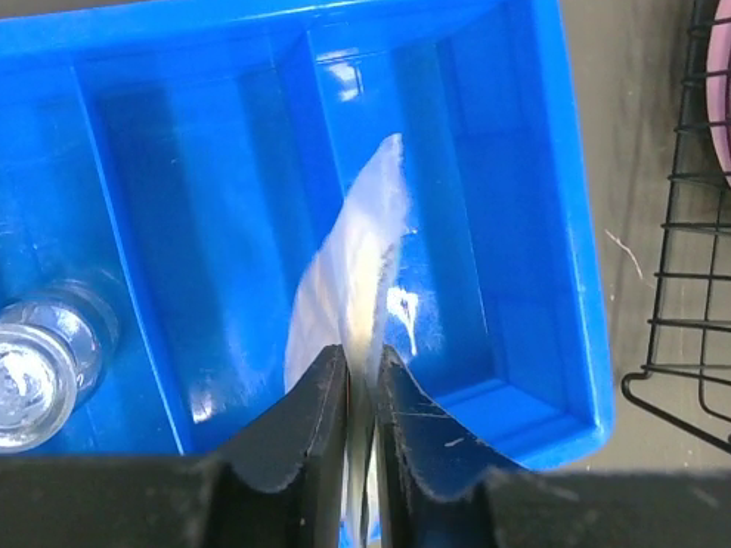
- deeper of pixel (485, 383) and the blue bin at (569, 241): Pixel (485, 383).
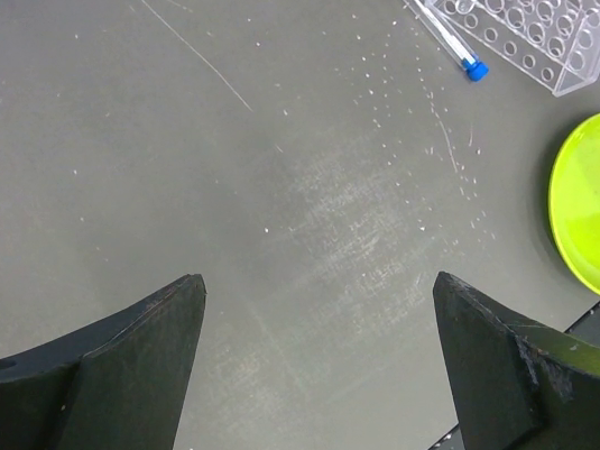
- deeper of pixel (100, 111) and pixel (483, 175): Pixel (483, 175).
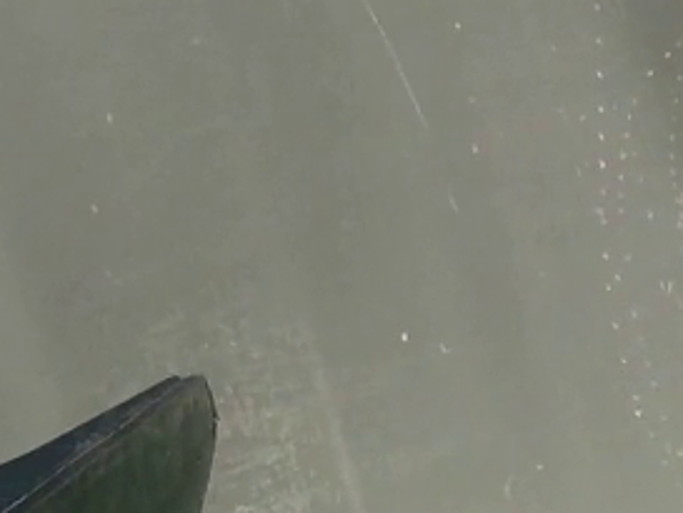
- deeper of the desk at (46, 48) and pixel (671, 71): Pixel (671, 71).
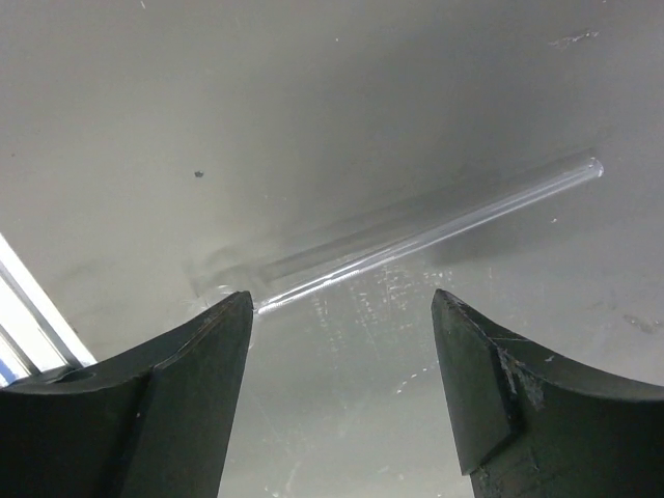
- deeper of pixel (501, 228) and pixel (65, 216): Pixel (65, 216).
